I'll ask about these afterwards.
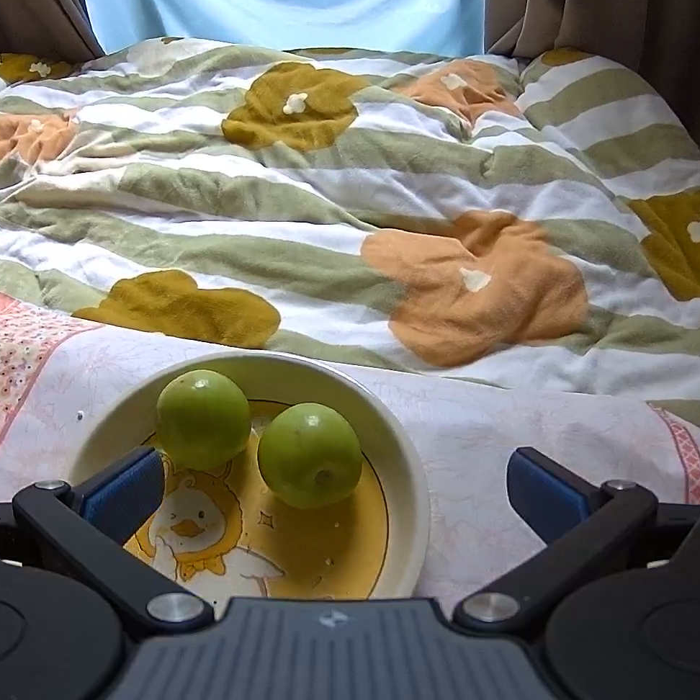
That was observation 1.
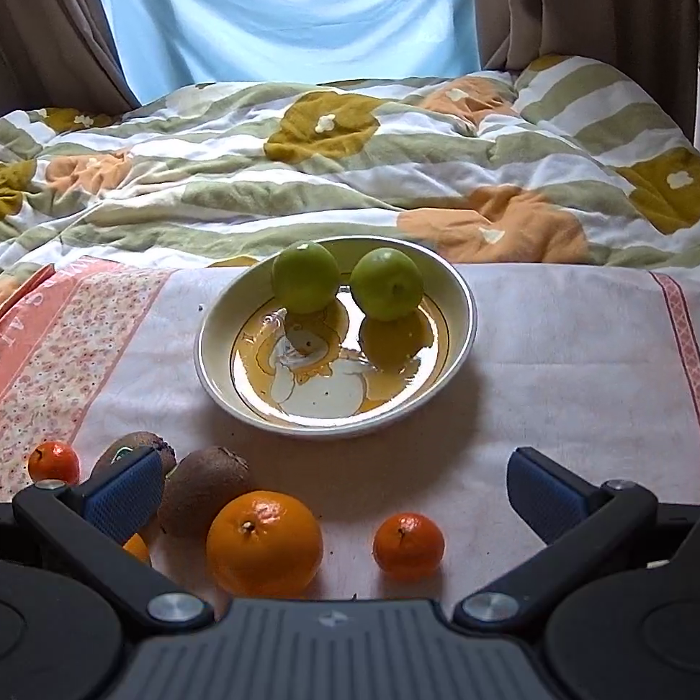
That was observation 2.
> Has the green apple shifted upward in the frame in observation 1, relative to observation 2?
No
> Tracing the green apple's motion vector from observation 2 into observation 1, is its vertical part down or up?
Down
